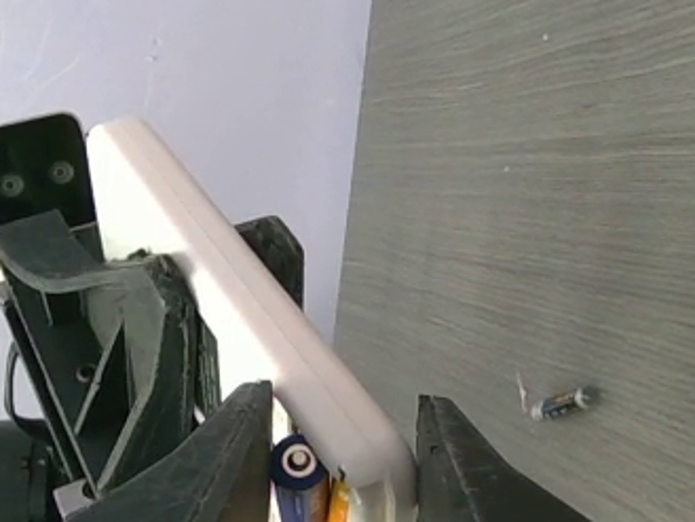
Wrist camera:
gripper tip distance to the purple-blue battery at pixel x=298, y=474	0.6 in
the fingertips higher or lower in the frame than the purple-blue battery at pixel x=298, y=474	higher
